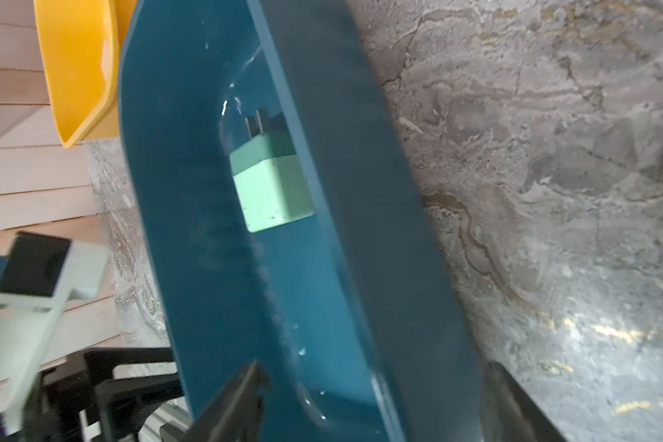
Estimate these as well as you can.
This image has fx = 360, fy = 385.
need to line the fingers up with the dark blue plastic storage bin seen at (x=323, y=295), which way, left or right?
left
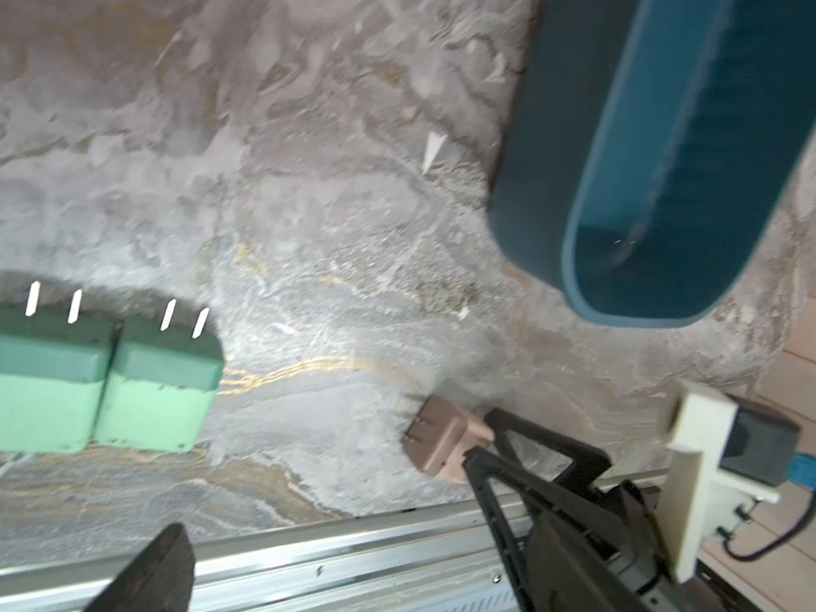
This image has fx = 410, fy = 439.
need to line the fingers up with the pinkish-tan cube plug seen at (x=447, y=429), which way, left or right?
right
